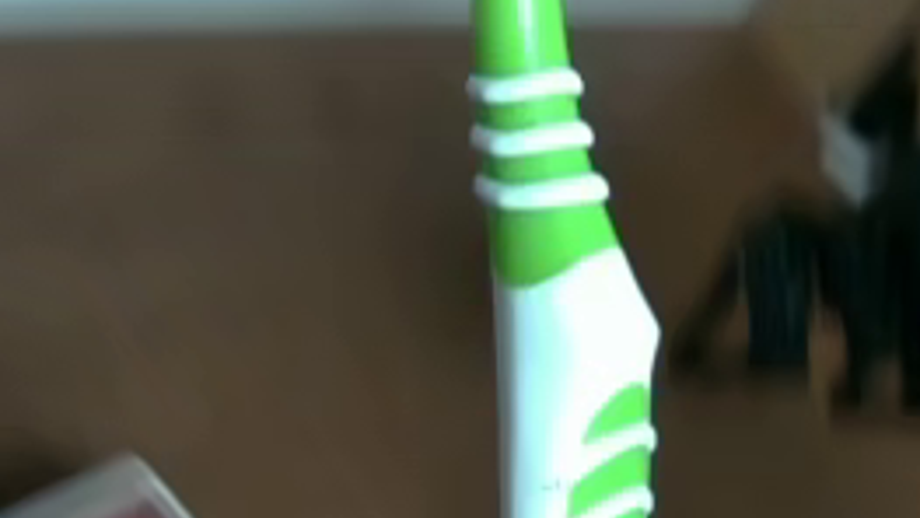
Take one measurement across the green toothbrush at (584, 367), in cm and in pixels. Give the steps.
Actual span ~ 1.1 cm
Edges: (503, 373), (653, 363)
Span in pixels = sqrt((653 - 503)**2 + (373 - 363)**2) = 150 px
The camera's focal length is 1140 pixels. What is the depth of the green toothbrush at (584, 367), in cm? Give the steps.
Depth = focal length * actual span / span in pixels = 1140 * 1.1 / 150 = 8.4 cm
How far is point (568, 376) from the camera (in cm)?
8.1
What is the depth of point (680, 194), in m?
0.803
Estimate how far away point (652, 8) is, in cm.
93.1
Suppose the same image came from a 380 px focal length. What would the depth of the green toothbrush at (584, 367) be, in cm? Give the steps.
Depth = focal length * actual span / span in pixels = 380 * 1.1 / 150 = 2.8 cm
